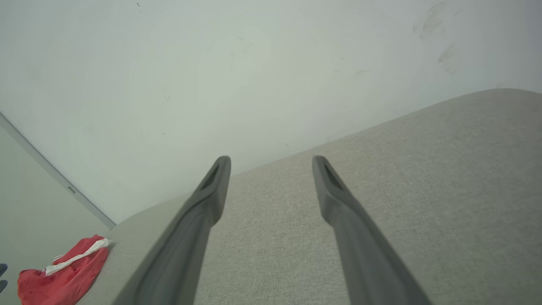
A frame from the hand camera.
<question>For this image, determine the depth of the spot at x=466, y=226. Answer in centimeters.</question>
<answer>19.1 cm</answer>
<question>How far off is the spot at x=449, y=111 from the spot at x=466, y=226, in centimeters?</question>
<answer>24.9 cm</answer>
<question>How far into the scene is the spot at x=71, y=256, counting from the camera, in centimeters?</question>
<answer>52.4 cm</answer>
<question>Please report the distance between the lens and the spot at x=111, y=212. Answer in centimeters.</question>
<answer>97.4 cm</answer>
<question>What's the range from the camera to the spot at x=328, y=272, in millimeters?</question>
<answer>215 mm</answer>
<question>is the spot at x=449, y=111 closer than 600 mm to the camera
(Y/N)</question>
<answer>Y</answer>
